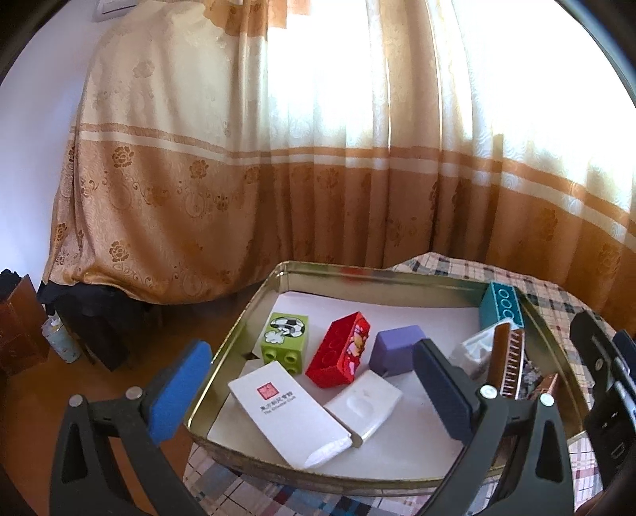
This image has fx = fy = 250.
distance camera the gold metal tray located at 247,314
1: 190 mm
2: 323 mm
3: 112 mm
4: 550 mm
1
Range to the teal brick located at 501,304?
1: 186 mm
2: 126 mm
1
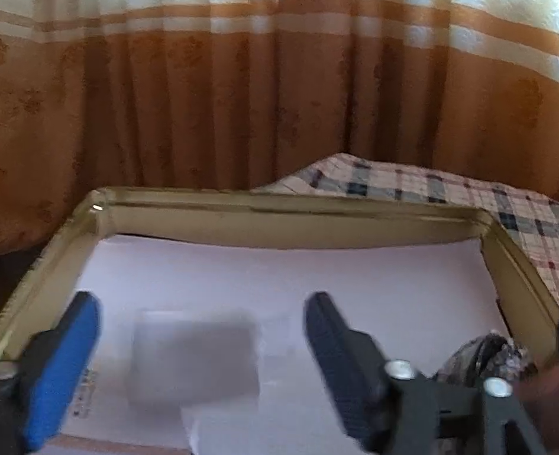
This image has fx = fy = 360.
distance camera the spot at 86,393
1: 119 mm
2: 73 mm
1
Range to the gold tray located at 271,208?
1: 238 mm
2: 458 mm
1
